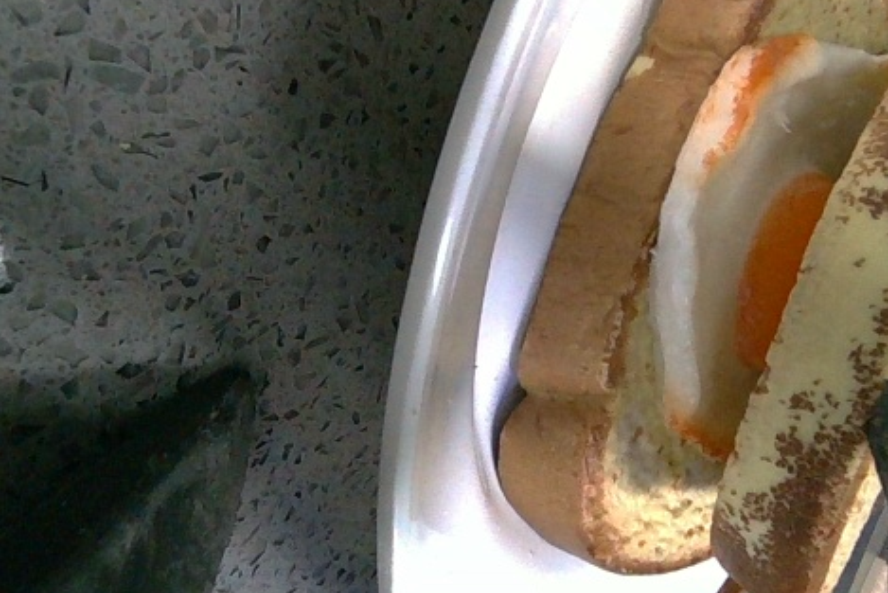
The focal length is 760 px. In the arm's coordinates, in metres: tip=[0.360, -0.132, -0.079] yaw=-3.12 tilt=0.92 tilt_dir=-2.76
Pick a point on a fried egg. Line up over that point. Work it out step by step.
Fried egg: pixel (767, 232)
Where the gripper would land: (392, 343)
Error right in the picture ≈ 0.042 m
Error up in the picture ≈ 0.018 m
Picture right, in the arm's axes = (cos(yaw), sin(yaw)) = (cos(-3.12), sin(-3.12)) = (-1.000, -0.022)
Picture up, in the arm's axes = (-sin(yaw), cos(yaw)) = (0.022, -1.000)
Move = error right * picture right + error up * picture up = 0.042 * (-1.000, -0.022) + 0.018 * (0.022, -1.000) = (-0.042, -0.019) m
New position = tip + move = (0.360, -0.132) + (-0.042, -0.019) = (0.318, -0.151) m
Distance to move = sqrt((-0.042)^2 + (-0.019)^2) = 0.046 m
Lined up already (within 0.02 m)? 0.046 >= 0.02, so no
